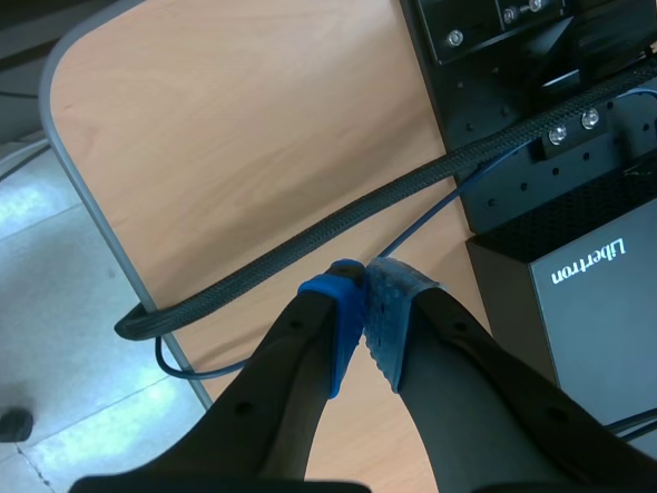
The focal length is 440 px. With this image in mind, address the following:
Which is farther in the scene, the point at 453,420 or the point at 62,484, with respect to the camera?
the point at 62,484

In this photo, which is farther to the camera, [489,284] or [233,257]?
[489,284]

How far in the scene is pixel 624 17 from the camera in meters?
0.26

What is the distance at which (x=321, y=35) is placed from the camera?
292mm

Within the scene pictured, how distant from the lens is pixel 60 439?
3.337ft

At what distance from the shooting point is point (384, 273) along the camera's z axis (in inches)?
4.66

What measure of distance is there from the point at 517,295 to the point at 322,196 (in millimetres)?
153

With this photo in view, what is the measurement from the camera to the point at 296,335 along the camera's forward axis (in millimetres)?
89

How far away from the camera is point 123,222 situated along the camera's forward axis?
0.28m

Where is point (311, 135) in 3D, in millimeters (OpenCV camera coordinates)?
(-12, -76, 302)

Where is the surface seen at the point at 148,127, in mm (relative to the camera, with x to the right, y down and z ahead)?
(-113, -75, 277)

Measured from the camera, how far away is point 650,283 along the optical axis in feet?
0.99

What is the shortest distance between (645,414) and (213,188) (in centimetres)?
30.3

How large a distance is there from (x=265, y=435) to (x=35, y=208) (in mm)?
1060

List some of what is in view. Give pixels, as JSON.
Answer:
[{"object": "cable", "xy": [301, 254]}]

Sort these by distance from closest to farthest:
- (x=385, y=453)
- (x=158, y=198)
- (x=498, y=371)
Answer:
(x=498, y=371), (x=158, y=198), (x=385, y=453)

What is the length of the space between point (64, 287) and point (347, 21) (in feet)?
3.03

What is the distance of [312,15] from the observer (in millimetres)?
288
